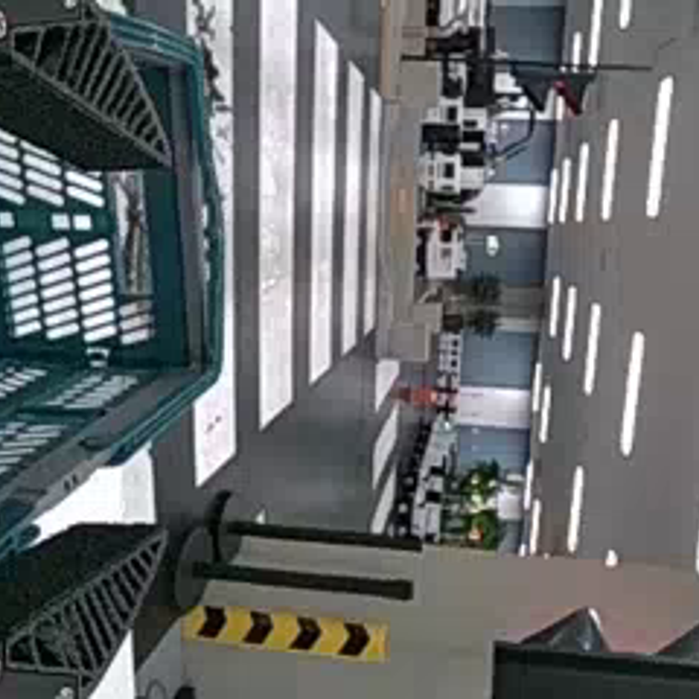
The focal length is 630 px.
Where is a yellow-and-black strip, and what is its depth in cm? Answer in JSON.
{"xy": [281, 633], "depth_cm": 238.9}
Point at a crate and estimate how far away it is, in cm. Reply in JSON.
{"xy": [48, 313], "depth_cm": 41.0}
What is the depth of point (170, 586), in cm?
232.0
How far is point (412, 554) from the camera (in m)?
3.074
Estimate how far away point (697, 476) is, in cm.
444.1
